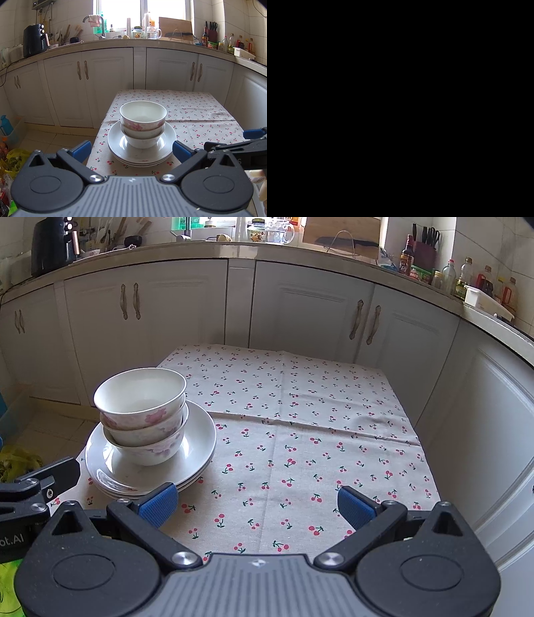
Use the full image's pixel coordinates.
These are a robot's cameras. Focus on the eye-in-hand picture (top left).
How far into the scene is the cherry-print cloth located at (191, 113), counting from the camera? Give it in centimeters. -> Somewhere near 48.7cm.
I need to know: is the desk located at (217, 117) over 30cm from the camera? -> yep
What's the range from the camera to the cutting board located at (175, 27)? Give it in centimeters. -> Somewhere near 98.7cm.
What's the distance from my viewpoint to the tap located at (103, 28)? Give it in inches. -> About 38.7in from the camera.
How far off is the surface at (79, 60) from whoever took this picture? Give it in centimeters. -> It's roughly 80.0cm from the lens.
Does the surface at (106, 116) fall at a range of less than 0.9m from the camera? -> yep
